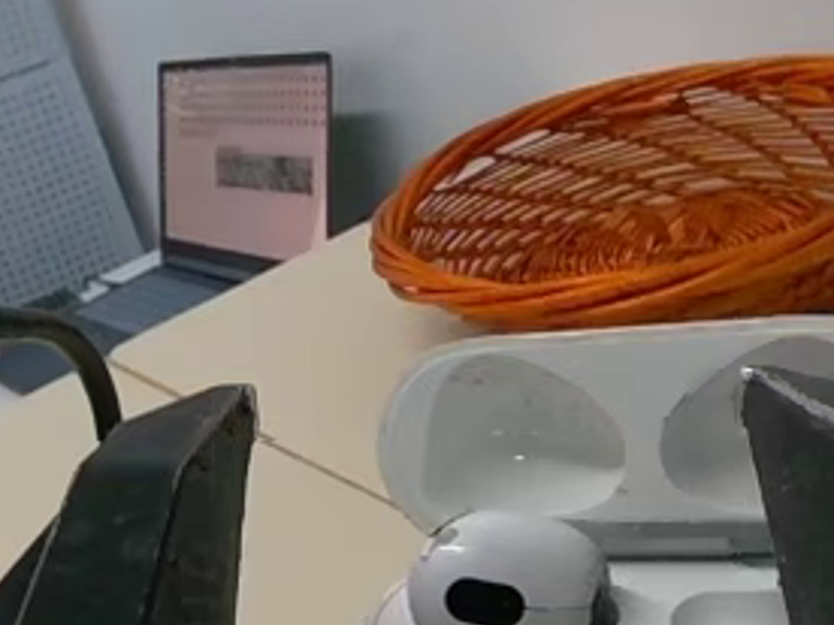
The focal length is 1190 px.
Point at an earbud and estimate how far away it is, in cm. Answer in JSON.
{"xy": [509, 596], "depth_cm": 10.4}
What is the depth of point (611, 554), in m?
0.113
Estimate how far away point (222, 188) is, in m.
1.121
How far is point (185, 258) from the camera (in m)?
1.193
